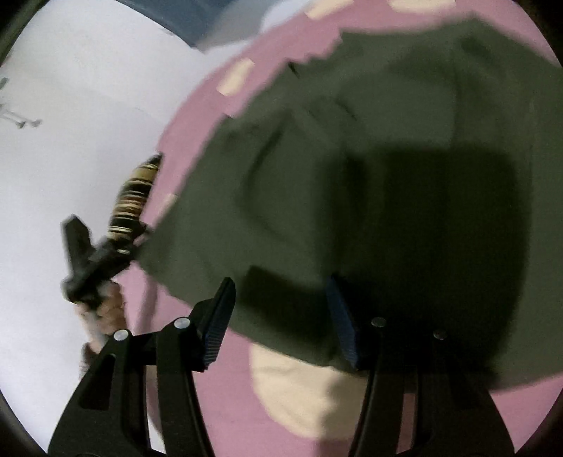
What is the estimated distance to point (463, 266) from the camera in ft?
0.247

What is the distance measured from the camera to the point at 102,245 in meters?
0.200

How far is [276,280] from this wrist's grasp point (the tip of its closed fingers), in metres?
0.018

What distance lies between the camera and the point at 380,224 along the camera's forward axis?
109 mm

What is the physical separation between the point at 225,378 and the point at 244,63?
0.518 metres

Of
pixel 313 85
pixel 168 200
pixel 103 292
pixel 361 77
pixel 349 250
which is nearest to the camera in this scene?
pixel 349 250

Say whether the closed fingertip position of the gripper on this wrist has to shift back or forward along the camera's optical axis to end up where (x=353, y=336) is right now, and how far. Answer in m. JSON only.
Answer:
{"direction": "back", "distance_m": 0.058}

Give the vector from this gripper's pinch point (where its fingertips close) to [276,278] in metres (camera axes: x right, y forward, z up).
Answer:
(-0.005, 0.017, 0.001)

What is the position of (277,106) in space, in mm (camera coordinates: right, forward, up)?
(-5, 204, 127)

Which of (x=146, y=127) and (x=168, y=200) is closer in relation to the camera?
(x=168, y=200)

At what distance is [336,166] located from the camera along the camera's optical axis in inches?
5.34

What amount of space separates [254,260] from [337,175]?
3.43 inches

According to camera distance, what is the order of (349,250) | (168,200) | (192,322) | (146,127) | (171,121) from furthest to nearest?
1. (146,127)
2. (171,121)
3. (168,200)
4. (349,250)
5. (192,322)

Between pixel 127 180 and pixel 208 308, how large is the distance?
82.2cm

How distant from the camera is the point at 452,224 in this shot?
0.275ft

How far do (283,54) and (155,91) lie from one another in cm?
89.2

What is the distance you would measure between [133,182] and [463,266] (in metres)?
0.830

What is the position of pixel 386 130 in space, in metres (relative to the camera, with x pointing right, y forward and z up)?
(0.068, 0.119, 0.062)

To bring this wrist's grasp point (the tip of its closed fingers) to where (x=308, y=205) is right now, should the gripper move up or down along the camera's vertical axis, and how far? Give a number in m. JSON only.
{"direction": "up", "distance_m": 0.051}

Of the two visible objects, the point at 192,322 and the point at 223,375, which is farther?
the point at 223,375

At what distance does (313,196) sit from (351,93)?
9.4cm

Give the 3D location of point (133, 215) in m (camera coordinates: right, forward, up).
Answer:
(-0.482, 0.586, 0.037)

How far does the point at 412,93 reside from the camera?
110mm

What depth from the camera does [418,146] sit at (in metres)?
0.104

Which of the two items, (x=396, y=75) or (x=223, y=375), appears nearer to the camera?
(x=396, y=75)

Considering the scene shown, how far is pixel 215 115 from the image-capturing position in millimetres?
366

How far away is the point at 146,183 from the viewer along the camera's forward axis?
617 mm
